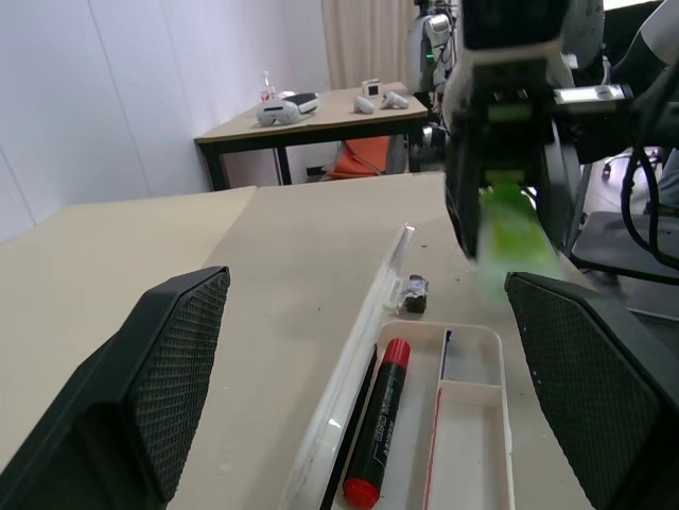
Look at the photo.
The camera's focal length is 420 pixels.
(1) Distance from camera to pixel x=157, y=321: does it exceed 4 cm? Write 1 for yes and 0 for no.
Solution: 1
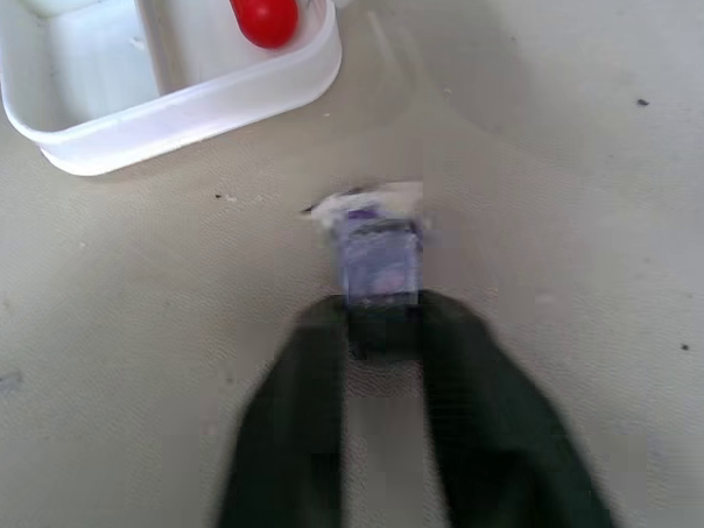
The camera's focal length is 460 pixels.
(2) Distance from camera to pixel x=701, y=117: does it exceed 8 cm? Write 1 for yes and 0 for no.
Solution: 1
